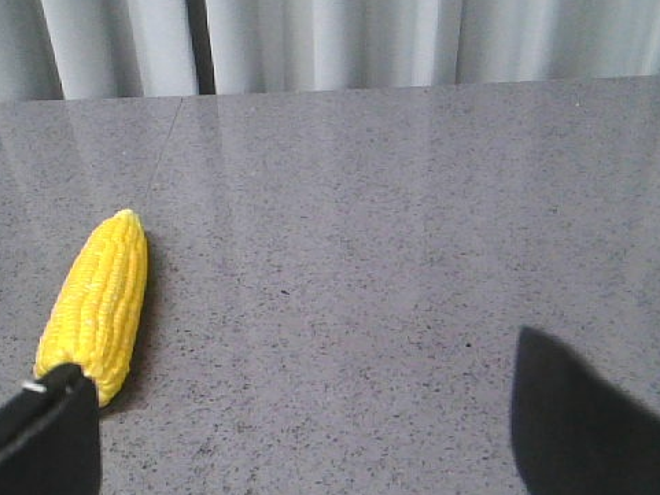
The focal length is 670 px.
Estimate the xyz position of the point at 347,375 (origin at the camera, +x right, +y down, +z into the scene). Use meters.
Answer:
(0.010, 0.075, 0.400)

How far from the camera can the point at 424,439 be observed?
0.363m

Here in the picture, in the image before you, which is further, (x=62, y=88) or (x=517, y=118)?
(x=62, y=88)

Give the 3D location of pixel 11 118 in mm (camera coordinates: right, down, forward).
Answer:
(-344, -139, 714)

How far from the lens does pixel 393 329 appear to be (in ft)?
1.418

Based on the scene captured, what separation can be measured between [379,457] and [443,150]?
1.164 ft

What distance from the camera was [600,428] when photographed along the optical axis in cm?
9.0

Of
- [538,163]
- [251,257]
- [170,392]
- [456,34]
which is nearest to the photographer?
[170,392]

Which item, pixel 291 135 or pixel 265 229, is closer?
pixel 265 229

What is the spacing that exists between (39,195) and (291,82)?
1.060 ft

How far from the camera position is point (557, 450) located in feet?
0.337

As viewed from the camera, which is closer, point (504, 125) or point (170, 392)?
point (170, 392)

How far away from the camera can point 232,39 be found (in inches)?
28.73

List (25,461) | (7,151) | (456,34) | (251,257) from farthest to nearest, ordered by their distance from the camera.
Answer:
(456,34) → (7,151) → (251,257) → (25,461)

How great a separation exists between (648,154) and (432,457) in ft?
1.314

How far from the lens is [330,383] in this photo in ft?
1.297

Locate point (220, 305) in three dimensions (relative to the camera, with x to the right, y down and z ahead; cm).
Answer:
(-7.4, 3.9, 45.4)

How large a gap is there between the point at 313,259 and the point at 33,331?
0.195m

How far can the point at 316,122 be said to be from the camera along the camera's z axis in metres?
0.691

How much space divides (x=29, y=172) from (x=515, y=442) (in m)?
0.591

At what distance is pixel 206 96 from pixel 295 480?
1.697ft

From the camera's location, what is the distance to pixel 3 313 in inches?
17.54

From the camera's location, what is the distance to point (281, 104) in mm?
733
